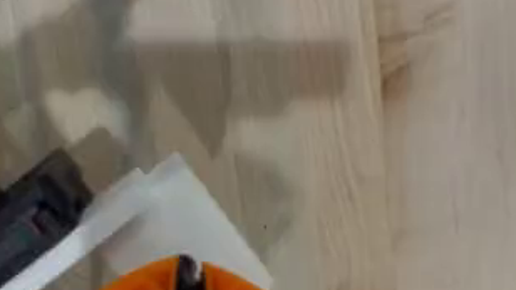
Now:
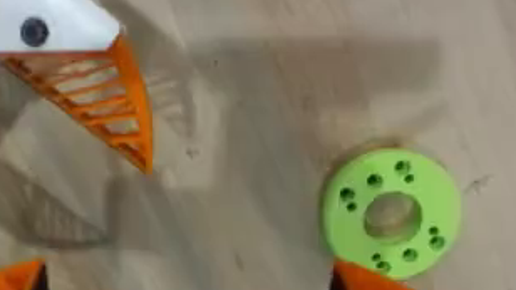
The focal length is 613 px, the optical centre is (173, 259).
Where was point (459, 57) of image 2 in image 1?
[490, 280]
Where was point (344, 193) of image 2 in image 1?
out of view
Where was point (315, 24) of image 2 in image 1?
[370, 216]
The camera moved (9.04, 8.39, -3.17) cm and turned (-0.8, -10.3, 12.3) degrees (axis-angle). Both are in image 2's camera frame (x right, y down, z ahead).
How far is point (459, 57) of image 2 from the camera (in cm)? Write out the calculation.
Same point in image 1: (490, 280)
Lens distortion: small
Without the rotation = (490, 280) rotated by (0.8, 10.3, -12.3) degrees = (641, 184)
Shift in x = 641 − 459 = 182 px
Pixels from centre = 641 − 173 = 468 px
Depth = (focal length × move right − pixels from centre × move ahead) / shift = (613 × 9.04 − 468 × (-3.17)) / 182 = (5541.52 − (-1483.56)) / 182 = 7025.08 / 182 = 38.6 cm
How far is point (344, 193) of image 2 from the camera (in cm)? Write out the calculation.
Same point in image 1: out of view, so can't triangulate
Depth by eye ≈ 41.0 cm
